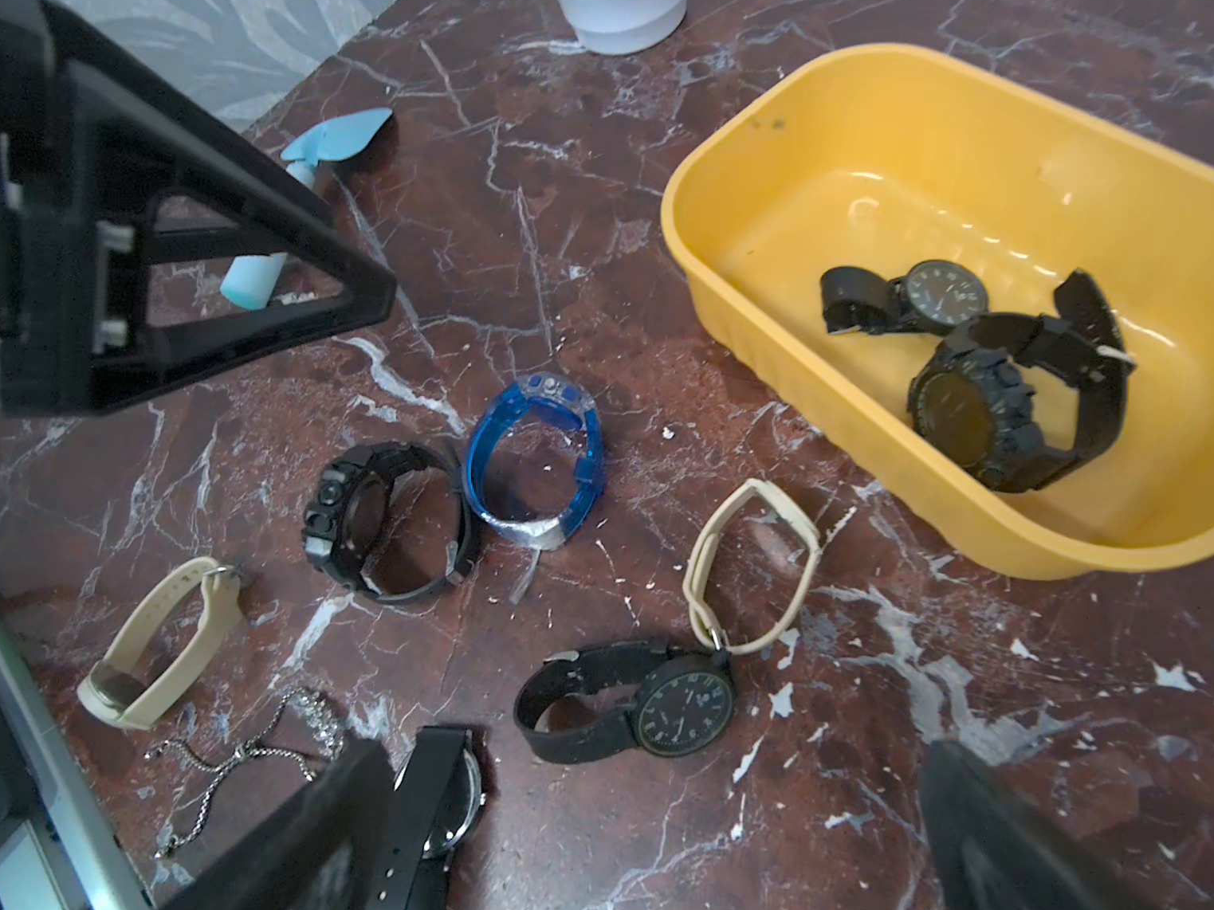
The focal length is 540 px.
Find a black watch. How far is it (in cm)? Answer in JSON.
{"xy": [968, 395], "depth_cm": 20.9}
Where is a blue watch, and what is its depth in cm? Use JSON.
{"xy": [549, 395], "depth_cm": 25.8}
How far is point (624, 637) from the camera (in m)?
0.241
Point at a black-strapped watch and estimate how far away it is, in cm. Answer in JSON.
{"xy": [677, 714], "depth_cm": 20.5}
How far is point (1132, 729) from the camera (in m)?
0.196
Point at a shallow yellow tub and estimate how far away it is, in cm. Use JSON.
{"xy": [894, 159], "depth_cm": 30.0}
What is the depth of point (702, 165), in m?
0.265
